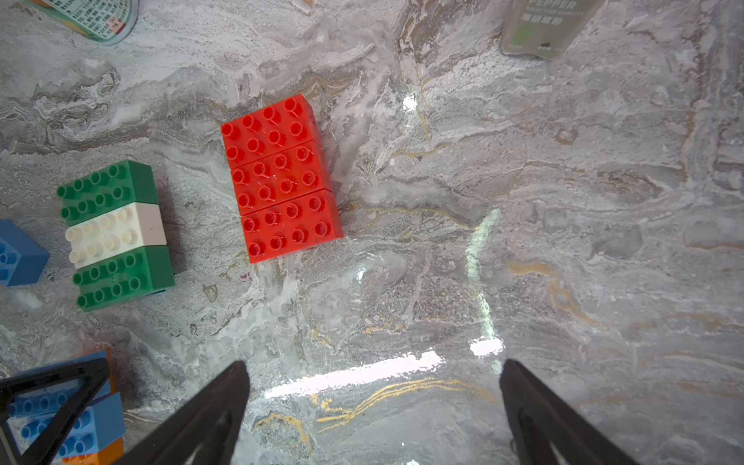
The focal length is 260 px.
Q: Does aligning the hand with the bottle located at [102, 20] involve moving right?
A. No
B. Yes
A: A
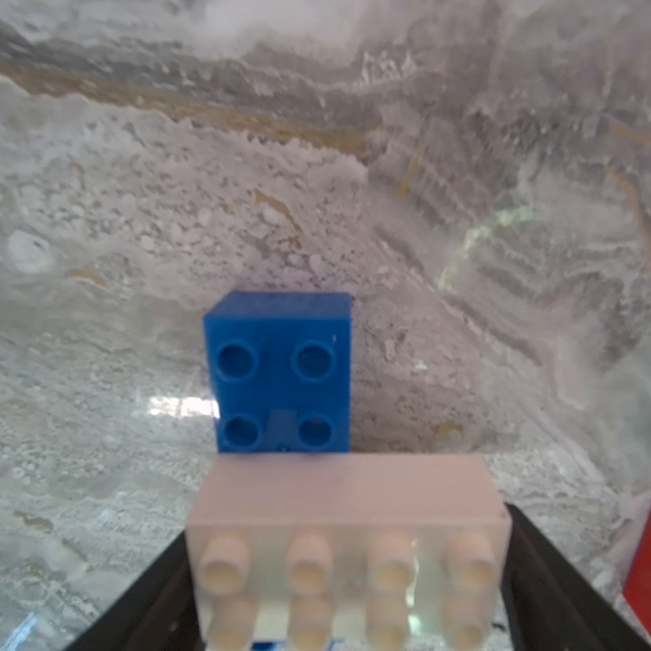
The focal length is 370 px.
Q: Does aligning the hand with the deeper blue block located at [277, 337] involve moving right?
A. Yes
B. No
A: B
